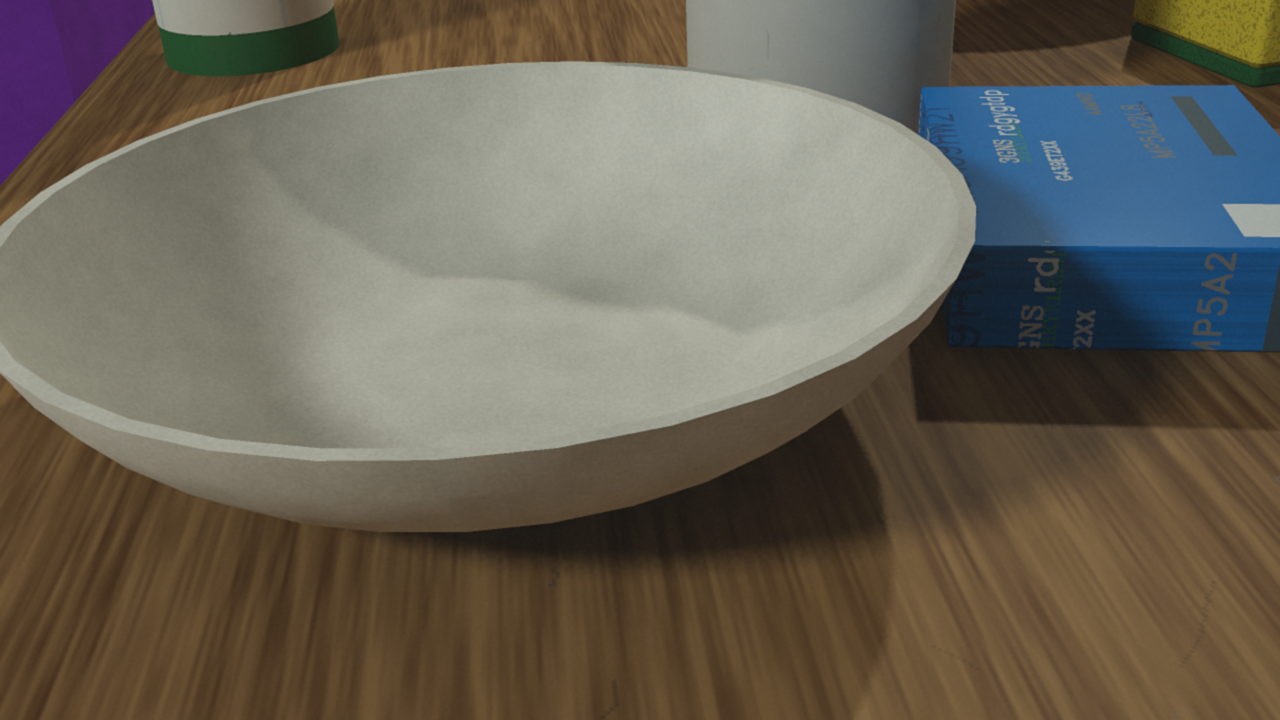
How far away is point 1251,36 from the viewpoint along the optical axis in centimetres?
42.0

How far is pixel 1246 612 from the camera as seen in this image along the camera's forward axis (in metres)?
0.205

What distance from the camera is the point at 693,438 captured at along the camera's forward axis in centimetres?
18.7

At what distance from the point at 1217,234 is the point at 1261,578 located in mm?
86

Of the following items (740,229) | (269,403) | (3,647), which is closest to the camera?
(3,647)

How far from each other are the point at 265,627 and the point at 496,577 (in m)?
0.037

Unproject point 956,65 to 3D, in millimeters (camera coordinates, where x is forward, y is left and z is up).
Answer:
(459, -108, 101)

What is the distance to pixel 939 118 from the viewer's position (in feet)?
1.118

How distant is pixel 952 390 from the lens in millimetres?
268

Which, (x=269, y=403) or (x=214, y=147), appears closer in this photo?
(x=269, y=403)

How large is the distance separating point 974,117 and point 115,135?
26.9 cm

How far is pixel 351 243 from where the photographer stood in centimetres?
31.6

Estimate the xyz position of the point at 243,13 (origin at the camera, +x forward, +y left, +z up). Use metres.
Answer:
(0.475, 0.140, 0.123)

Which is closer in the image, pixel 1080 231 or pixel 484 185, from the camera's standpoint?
pixel 1080 231

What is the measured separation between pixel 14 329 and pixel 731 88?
0.168m

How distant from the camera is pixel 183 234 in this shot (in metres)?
0.295

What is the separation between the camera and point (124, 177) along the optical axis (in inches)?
11.36
